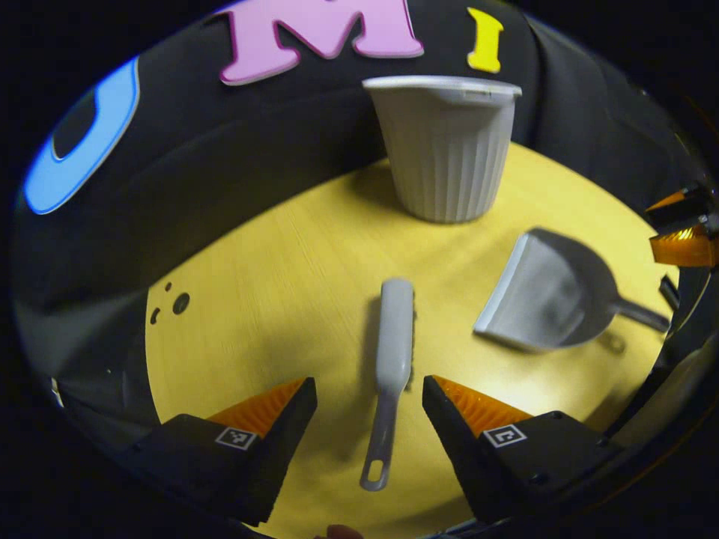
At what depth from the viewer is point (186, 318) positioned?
30.9 cm

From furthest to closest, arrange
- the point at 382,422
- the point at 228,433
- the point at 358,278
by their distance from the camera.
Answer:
the point at 358,278 → the point at 382,422 → the point at 228,433

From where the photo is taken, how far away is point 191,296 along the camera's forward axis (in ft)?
1.097

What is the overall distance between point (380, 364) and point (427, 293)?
4.87 inches

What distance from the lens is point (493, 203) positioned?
0.333 meters

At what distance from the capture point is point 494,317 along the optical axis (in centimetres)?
24.2

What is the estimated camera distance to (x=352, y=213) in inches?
15.08

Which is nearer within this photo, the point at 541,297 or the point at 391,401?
the point at 391,401

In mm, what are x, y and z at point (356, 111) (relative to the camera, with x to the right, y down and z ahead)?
(-8, -282, 301)

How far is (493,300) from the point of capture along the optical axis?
0.835 feet

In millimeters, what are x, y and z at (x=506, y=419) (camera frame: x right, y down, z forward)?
(63, 74, 69)

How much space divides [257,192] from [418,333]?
34.2cm

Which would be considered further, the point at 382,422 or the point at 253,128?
the point at 253,128

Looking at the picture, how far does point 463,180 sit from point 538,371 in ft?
0.913

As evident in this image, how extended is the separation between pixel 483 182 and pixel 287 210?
32.7 cm

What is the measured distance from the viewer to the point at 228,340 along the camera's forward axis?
27.6 cm

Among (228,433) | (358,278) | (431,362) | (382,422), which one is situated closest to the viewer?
(228,433)

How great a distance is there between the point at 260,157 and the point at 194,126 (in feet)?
0.397

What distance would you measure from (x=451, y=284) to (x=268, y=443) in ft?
0.883

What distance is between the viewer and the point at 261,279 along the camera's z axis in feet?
1.076

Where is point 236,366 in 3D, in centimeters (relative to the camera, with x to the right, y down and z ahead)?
(-15.8, 13.9, 25.3)

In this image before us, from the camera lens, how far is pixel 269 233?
38.0 centimetres

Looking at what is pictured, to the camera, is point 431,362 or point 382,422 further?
point 431,362
